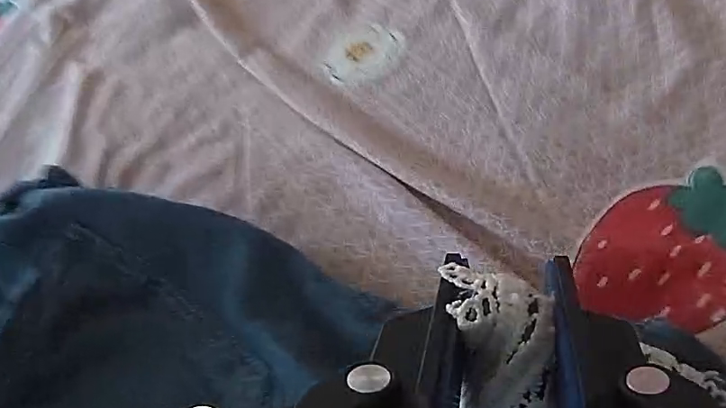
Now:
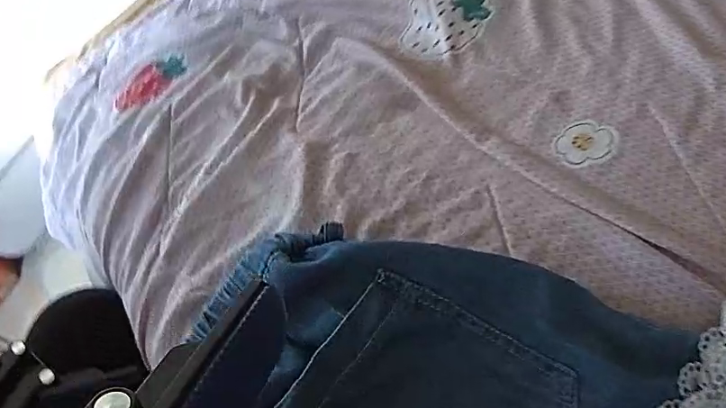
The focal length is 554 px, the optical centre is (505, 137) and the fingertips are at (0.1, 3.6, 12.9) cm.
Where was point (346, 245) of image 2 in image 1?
[53, 194]
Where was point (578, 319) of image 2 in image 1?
[285, 296]
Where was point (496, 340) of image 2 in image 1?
[189, 318]
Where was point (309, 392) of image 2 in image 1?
[2, 365]
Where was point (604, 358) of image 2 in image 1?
[302, 353]
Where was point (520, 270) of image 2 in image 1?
[218, 227]
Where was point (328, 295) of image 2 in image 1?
[32, 252]
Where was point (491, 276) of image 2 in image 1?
[187, 235]
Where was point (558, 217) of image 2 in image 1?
[304, 151]
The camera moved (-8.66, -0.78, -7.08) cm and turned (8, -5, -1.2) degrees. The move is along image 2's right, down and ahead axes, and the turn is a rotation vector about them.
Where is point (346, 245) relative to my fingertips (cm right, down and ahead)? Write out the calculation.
In image 1: (53, 194)
Lens distortion: too large to triangulate
Estimated depth ~ 23.0 cm
Right of the camera ~ -6.9 cm
Down from the camera ~ 4.7 cm
Offset = (right, down, depth) - fingertips = (-6.9, 4.7, 23.0) - (0.1, 3.6, 12.9) = (-7.0, 1.1, 10.1) cm
If I closed now, would that point be between the fingertips? no
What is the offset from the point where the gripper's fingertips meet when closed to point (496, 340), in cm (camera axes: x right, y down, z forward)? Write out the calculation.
In image 1: (189, 318)
Lens distortion: too large to triangulate
Estimated depth ~ 21.6 cm
Right of the camera ~ -0.4 cm
Down from the camera ~ 8.3 cm
Offset = (right, down, depth) - fingertips = (-0.4, 8.3, 21.6) - (0.1, 3.6, 12.9) = (-0.5, 4.7, 8.7) cm
If I closed now, would that point be between the fingertips? no
